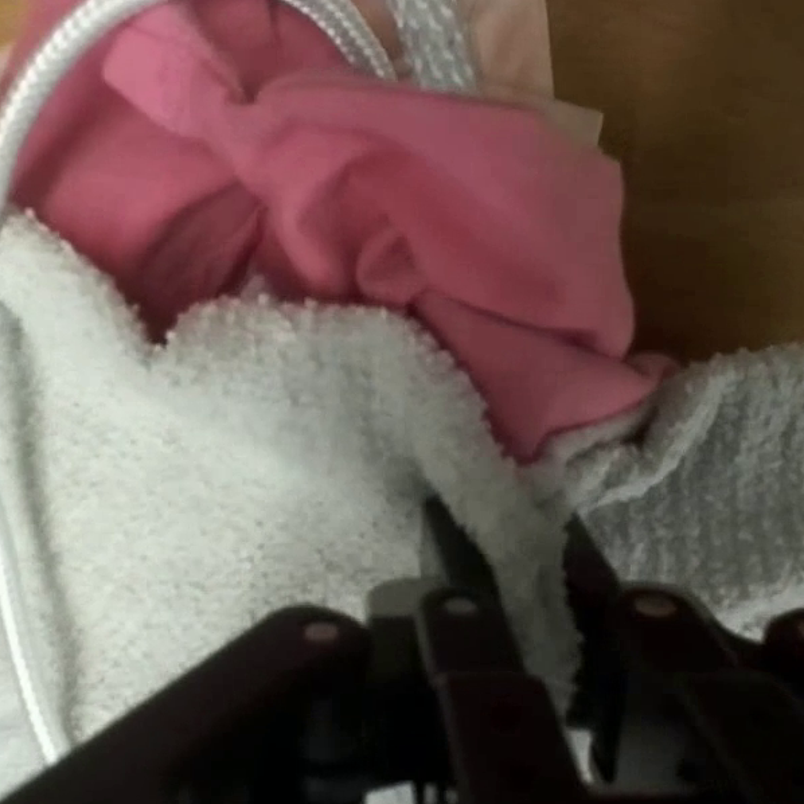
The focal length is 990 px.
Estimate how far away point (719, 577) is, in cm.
17.1
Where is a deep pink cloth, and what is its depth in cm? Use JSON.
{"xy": [231, 160], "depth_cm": 18.2}
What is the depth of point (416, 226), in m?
0.17
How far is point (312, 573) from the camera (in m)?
0.17
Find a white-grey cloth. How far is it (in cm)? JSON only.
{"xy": [219, 460], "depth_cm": 17.9}
